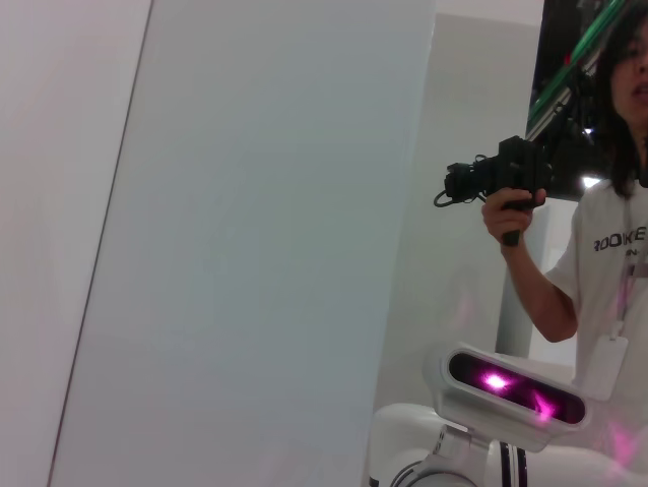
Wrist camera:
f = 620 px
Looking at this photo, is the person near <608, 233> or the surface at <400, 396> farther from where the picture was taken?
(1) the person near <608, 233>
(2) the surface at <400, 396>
2
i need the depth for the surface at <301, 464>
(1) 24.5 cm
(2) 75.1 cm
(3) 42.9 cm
2
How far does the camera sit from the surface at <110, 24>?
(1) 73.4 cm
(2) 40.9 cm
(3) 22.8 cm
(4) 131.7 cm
1
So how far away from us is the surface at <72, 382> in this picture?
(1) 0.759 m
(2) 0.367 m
1
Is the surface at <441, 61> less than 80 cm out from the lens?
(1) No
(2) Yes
1
